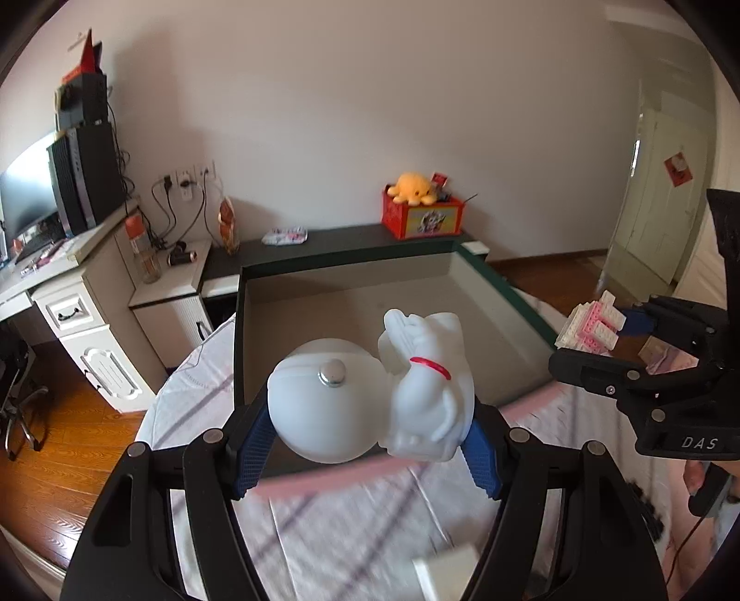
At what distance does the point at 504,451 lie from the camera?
0.07 metres

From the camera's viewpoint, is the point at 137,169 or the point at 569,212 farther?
the point at 569,212

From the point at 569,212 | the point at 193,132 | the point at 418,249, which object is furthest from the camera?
the point at 569,212

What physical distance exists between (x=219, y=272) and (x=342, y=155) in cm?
69.8

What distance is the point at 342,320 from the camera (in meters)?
0.32

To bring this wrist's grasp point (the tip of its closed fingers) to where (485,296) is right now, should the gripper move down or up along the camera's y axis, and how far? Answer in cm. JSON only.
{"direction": "up", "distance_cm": 4.4}

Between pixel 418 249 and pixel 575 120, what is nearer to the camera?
pixel 418 249

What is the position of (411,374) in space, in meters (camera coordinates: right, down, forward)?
(0.015, 0.021, 0.083)

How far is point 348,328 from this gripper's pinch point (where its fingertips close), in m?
0.18

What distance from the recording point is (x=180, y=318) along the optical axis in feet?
2.88

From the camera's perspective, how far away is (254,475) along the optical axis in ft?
0.23

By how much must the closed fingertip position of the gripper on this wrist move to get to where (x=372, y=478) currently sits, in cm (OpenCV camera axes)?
(0.7, 9.3, 5.0)

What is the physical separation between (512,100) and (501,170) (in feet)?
1.44

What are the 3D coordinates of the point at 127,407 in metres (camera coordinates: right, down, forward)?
(-0.999, 0.436, 0.839)

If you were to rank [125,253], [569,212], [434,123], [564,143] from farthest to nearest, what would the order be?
1. [569,212]
2. [564,143]
3. [434,123]
4. [125,253]

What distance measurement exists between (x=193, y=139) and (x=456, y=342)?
48.26 inches

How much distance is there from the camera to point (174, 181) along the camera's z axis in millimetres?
900

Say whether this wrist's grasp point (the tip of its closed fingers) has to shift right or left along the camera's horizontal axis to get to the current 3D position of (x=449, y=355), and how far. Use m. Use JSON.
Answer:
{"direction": "right", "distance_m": 0.028}

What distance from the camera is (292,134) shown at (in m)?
0.98

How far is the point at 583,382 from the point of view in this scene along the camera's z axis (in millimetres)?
104

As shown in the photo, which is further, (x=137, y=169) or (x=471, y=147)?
(x=471, y=147)

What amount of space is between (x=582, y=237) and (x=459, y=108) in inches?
71.17

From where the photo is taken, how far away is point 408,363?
0.300 ft

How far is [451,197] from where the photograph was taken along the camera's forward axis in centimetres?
124.2

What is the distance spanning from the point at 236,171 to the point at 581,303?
2206 mm

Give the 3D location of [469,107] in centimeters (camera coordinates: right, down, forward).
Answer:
(52.1, -96.9, 109.1)

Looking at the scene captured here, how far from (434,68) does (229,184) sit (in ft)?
3.44
